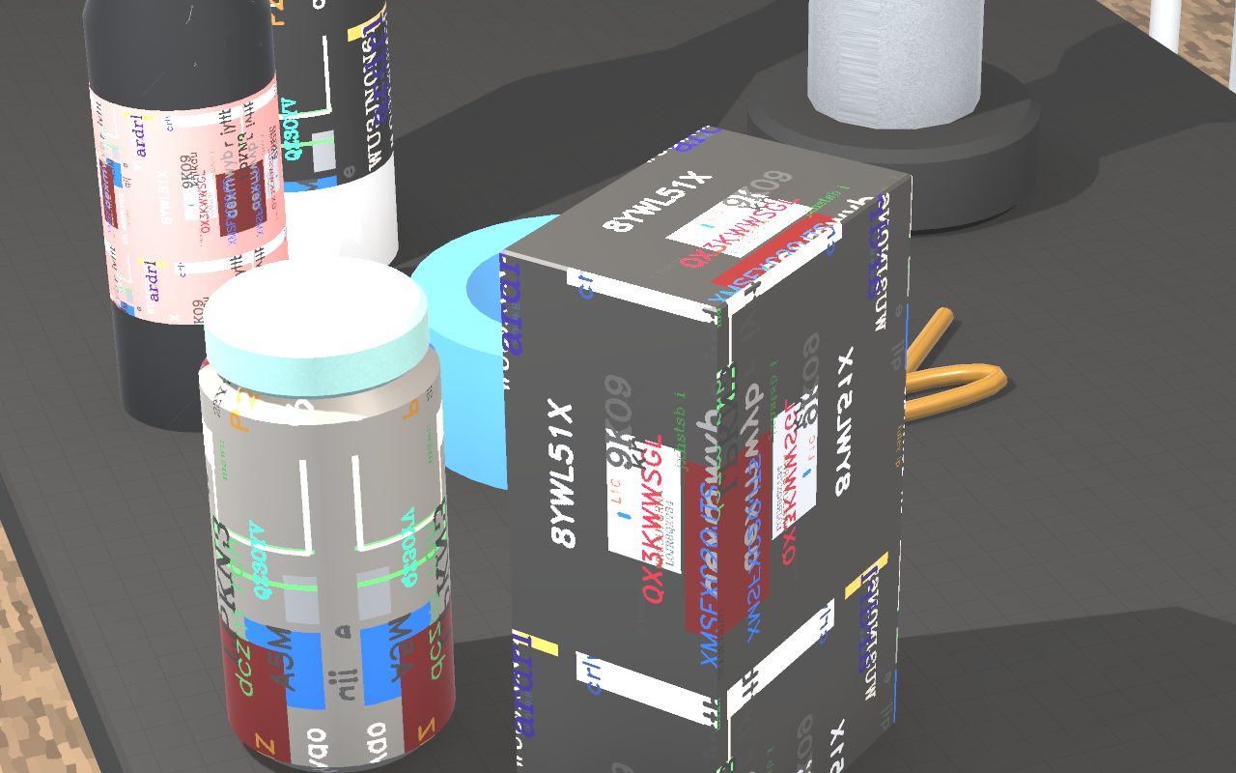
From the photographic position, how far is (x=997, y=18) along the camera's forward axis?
1.36 metres

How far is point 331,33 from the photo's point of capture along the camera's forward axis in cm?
108.3

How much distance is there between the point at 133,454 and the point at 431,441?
0.740 feet

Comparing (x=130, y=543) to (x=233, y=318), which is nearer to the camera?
(x=233, y=318)

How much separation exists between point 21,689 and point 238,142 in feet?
5.24

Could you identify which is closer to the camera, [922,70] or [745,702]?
[745,702]

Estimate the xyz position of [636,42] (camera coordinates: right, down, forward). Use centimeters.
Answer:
(0.8, -15.0, 134.3)

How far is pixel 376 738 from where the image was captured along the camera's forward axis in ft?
2.76

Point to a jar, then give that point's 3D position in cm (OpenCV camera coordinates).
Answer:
(328, 512), at (-7.5, 3.3, 80.6)

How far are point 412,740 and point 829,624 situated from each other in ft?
0.40

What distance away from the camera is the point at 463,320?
0.99m

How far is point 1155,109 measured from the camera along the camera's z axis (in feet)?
4.16

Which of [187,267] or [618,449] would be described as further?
[187,267]

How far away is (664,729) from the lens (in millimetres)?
785

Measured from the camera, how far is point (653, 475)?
753 millimetres

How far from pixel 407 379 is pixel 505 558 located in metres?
0.16

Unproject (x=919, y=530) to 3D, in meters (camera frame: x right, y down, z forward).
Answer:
(0.094, 0.045, 0.964)

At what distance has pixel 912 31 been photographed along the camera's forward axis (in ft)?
3.75
